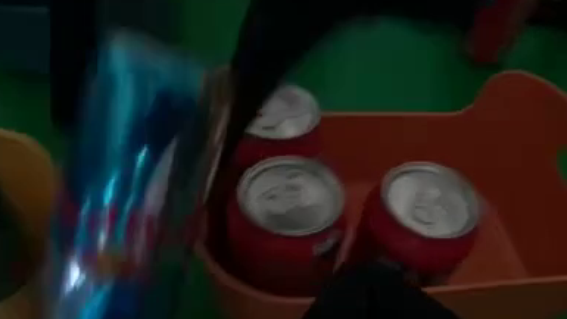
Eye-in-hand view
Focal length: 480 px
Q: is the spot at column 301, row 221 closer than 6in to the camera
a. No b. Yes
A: a
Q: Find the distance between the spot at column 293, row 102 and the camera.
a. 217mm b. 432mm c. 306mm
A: c
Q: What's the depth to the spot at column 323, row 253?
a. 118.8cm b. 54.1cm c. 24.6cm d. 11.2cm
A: c
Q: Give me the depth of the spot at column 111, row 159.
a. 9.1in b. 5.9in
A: b
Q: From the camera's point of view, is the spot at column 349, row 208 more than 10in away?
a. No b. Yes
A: b
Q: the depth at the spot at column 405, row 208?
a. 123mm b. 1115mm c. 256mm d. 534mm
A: c
